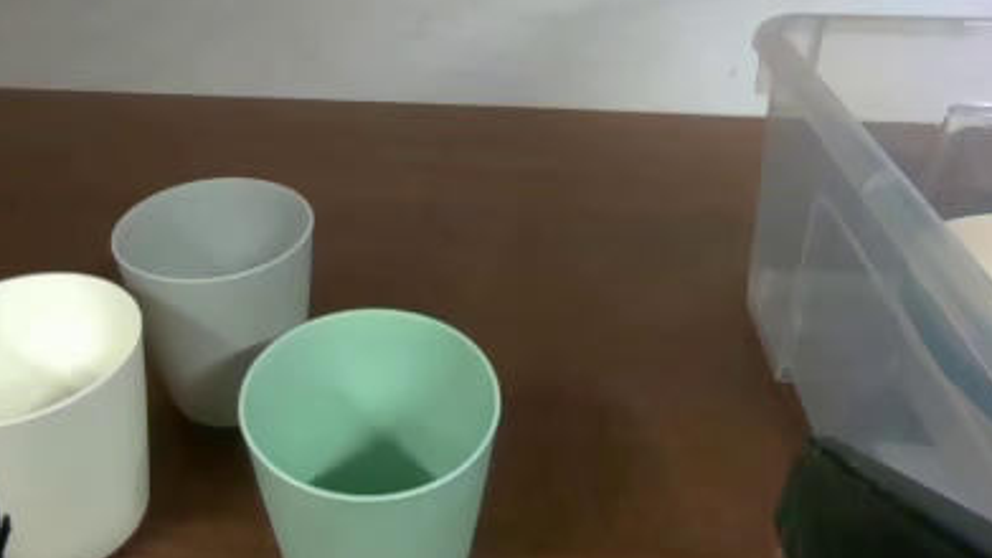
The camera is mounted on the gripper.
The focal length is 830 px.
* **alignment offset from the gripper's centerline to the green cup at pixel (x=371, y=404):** Left 0.9 cm, then down 12.0 cm.
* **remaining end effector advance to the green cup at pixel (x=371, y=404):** 15.5 cm.
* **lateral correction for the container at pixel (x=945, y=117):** Right.
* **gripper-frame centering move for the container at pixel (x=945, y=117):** Right 24.9 cm, then down 6.0 cm.
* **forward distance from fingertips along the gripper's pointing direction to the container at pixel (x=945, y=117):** 27.9 cm.
